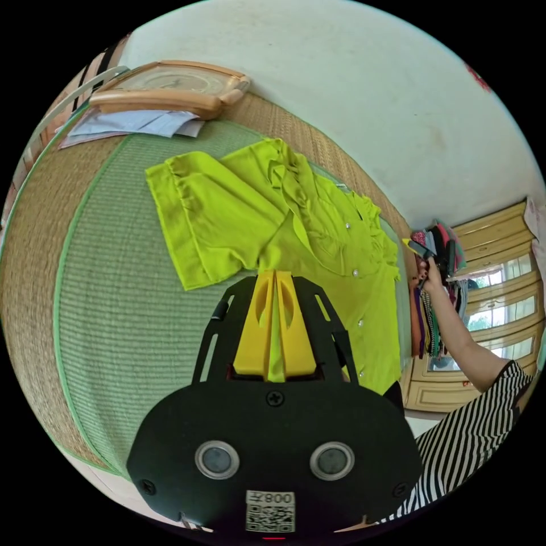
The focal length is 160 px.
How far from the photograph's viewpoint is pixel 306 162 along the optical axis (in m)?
0.337

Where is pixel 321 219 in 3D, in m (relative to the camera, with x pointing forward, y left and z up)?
(0.332, -0.101, 0.131)

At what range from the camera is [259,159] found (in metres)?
0.266

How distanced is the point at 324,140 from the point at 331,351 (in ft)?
2.422

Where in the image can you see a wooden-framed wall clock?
(170,85)

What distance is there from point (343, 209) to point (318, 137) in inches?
13.94

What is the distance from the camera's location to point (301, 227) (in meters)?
0.274

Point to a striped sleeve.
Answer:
[472,432]

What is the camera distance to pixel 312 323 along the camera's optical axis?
8.2 centimetres

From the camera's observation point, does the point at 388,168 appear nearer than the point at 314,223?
No

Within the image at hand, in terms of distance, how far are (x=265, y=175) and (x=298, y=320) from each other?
0.289 metres

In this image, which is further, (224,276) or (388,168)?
(388,168)

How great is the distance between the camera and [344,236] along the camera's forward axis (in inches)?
14.73

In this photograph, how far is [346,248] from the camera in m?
0.368

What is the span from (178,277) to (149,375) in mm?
131

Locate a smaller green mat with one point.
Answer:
(119,318)

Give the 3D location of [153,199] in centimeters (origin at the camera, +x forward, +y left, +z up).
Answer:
(17.0, 17.2, 11.1)

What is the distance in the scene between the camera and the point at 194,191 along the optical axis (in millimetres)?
195

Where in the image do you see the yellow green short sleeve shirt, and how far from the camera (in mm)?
[296, 233], 277 mm

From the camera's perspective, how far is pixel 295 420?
40 mm

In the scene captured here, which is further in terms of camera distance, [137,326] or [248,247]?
[248,247]
